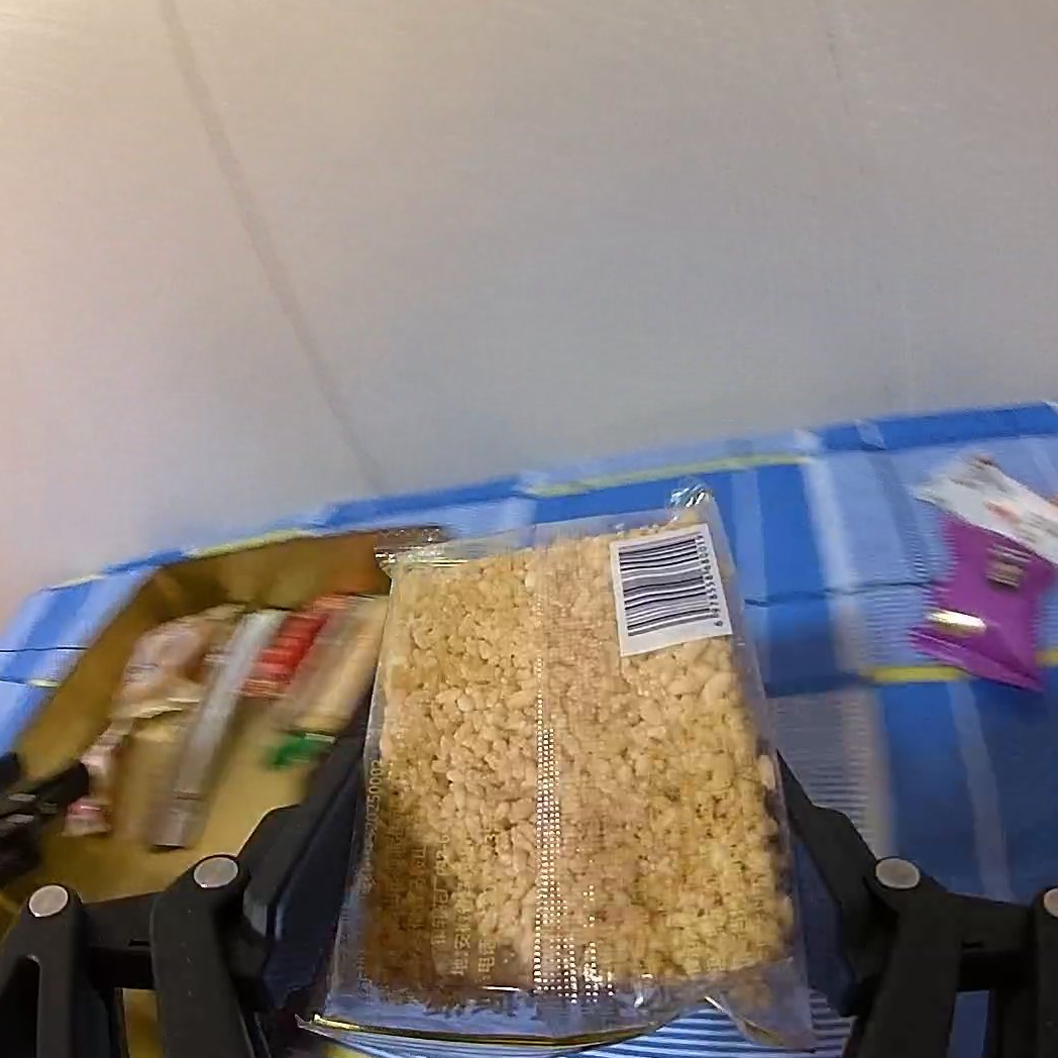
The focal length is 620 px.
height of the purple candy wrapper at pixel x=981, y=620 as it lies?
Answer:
I'd say 28 mm.
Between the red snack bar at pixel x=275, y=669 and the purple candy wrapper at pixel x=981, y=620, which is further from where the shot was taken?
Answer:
Probably the red snack bar.
